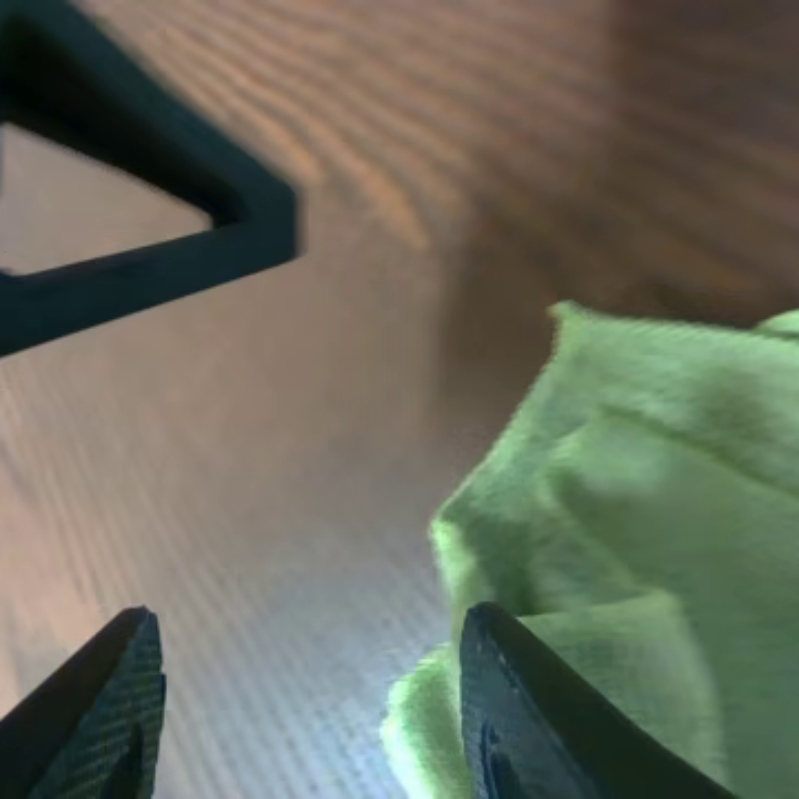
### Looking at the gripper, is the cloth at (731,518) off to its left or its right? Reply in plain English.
From the hand's current position, the cloth at (731,518) is to the right.

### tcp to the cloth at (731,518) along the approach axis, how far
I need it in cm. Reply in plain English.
In the gripper's forward direction, the gap from the tips to the cloth at (731,518) measures 5.4 centimetres.

